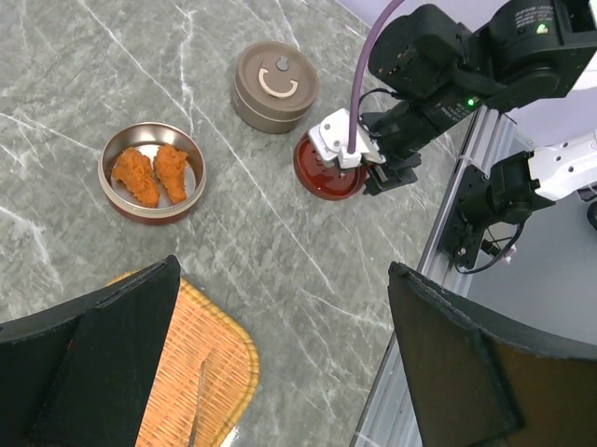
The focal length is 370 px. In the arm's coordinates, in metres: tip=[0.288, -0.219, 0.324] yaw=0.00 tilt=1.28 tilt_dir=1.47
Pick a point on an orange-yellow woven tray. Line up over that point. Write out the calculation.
Orange-yellow woven tray: at (201, 331)
Where the gripper would land: (203, 333)
Error right in the picture ~ -0.001 m
Error up in the picture ~ 0.003 m
Picture right, in the arm's axes = (cos(yaw), sin(yaw)) = (cos(0.00), sin(0.00)) = (1.000, 0.000)
Picture up, in the arm's axes = (-sin(yaw), cos(yaw)) = (0.000, 1.000)
Move = error right * picture right + error up * picture up = -0.001 * (1.000, 0.000) + 0.003 * (0.000, 1.000) = (-0.001, 0.003) m
New position = tip + move = (0.288, -0.219) + (-0.001, 0.003) = (0.287, -0.216) m
Length of the move = sqrt((-0.001)**2 + 0.003**2) = 0.003 m
Lined up before the move (within 0.02 m)? 0.003 < 0.02, so yes
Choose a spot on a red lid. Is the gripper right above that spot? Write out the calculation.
Red lid: at (330, 183)
Where the gripper would land: (203, 333)
Error right in the picture ~ 0.160 m
Error up in the picture ~ 0.221 m
Picture right, in the arm's axes = (cos(yaw), sin(yaw)) = (cos(0.00), sin(0.00)) = (1.000, 0.000)
Picture up, in the arm's axes = (-sin(yaw), cos(yaw)) = (0.000, 1.000)
Move = error right * picture right + error up * picture up = 0.160 * (1.000, 0.000) + 0.221 * (0.000, 1.000) = (0.160, 0.221) m
New position = tip + move = (0.288, -0.219) + (0.160, 0.221) = (0.448, 0.002) m
Length of the move = sqrt(0.160**2 + 0.221**2) = 0.273 m
Lined up (within 0.02 m)? 0.273 >= 0.02, so no
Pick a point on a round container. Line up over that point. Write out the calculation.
Round container: at (276, 83)
Where the gripper would land: (203, 333)
Error right in the picture ~ 0.055 m
Error up in the picture ~ 0.326 m
Picture right, in the arm's axes = (cos(yaw), sin(yaw)) = (cos(0.00), sin(0.00)) = (1.000, 0.000)
Picture up, in the arm's axes = (-sin(yaw), cos(yaw)) = (0.000, 1.000)
Move = error right * picture right + error up * picture up = 0.055 * (1.000, 0.000) + 0.326 * (0.000, 1.000) = (0.055, 0.326) m
New position = tip + move = (0.288, -0.219) + (0.055, 0.326) = (0.343, 0.107) m
Length of the move = sqrt(0.055**2 + 0.326**2) = 0.331 m
Lined up before the move (within 0.02 m)? 0.331 >= 0.02, so no
